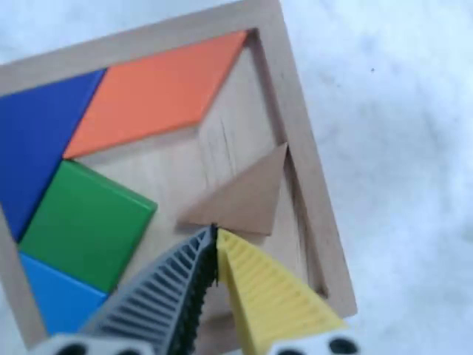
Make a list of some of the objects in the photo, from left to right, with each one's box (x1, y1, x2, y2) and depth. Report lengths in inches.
1. dark blue block: [0, 70, 104, 241]; 4.6 in
2. wooden puzzle tray: [0, 0, 356, 354]; 5.0 in
3. green square block: [20, 160, 157, 292]; 4.8 in
4. dark blue block: [20, 253, 106, 335]; 4.9 in
5. orange parallelogram block: [64, 31, 247, 158]; 4.7 in
6. brown triangle block: [180, 143, 287, 235]; 5.1 in

